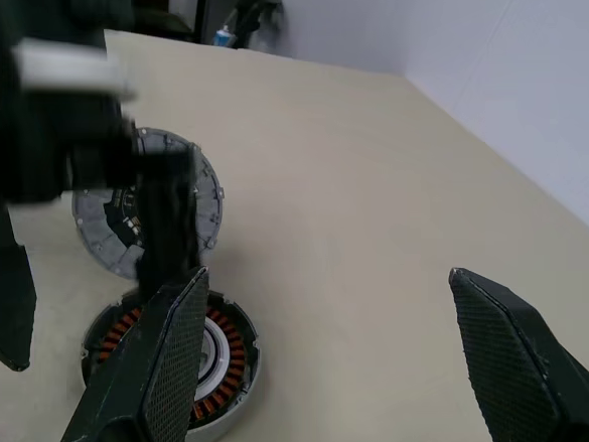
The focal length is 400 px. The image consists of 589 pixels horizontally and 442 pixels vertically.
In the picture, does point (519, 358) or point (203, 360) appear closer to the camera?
point (519, 358)

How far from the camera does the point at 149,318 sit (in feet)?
0.253

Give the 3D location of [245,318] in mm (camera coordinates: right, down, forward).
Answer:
(-27, 54, 223)

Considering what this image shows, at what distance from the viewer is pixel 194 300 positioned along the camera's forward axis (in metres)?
0.093

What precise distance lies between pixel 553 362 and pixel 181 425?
69 mm

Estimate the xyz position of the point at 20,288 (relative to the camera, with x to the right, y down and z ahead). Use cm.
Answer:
(-10.3, 2.5, 14.7)

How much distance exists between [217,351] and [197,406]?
28mm

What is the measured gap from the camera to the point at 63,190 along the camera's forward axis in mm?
122

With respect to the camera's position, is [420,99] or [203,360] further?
[420,99]

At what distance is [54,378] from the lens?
0.647 feet

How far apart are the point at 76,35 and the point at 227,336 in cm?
15.7

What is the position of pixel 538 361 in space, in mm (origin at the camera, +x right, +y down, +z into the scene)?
(43, 25, 70)

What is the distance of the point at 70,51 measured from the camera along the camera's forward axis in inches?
4.23

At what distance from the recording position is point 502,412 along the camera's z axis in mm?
79

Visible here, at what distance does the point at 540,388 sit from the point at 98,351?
0.189 meters

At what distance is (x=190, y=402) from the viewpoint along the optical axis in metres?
0.085

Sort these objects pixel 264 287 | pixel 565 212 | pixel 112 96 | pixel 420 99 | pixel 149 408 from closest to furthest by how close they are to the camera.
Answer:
pixel 149 408 → pixel 112 96 → pixel 264 287 → pixel 565 212 → pixel 420 99

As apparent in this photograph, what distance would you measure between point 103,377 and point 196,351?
0.091 feet

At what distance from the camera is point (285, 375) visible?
23.1 centimetres

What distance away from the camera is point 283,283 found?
0.287 metres

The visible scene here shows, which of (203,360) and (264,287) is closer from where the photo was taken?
(203,360)

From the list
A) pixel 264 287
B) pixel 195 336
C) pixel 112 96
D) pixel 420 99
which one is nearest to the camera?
pixel 195 336

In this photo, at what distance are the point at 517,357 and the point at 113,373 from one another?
2.85 inches
